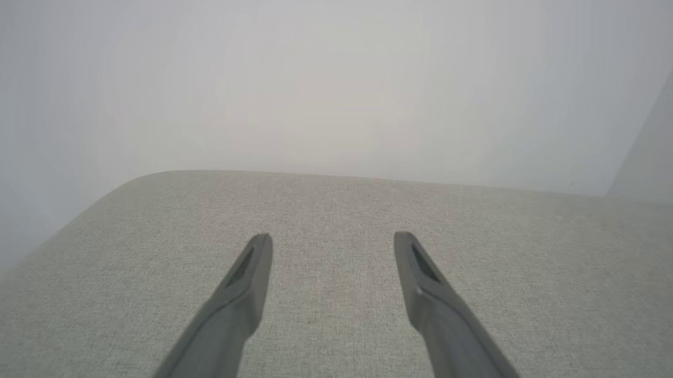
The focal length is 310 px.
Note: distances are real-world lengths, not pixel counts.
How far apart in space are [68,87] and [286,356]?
2.194 ft

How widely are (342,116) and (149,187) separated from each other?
1.209 feet

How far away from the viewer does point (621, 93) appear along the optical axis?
62.5cm

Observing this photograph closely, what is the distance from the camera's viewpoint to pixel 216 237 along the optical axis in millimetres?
321

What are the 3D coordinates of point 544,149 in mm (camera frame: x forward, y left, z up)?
(676, -464, 89)

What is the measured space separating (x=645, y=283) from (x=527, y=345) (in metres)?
0.15

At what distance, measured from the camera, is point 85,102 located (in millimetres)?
580

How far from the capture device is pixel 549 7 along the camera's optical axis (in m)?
0.55

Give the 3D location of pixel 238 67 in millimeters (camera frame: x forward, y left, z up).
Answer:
(573, 185, 230)

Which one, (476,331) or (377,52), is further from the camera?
(377,52)

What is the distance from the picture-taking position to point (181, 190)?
41.1 centimetres

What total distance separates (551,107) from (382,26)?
39.6 centimetres

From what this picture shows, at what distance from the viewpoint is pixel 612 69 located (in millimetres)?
602

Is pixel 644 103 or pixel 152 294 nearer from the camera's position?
pixel 152 294

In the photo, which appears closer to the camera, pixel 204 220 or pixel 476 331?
pixel 476 331

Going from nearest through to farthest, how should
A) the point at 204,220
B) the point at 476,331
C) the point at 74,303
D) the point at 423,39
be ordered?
the point at 476,331 < the point at 74,303 < the point at 204,220 < the point at 423,39

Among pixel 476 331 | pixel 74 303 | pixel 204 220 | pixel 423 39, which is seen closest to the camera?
pixel 476 331

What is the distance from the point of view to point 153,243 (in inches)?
12.23

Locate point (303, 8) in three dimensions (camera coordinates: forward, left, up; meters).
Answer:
(0.534, 0.060, 0.319)

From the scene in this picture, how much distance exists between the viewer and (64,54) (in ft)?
1.76

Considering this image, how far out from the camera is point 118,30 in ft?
1.74

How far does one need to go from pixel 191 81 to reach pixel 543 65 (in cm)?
68.7

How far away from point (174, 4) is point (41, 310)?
511 millimetres
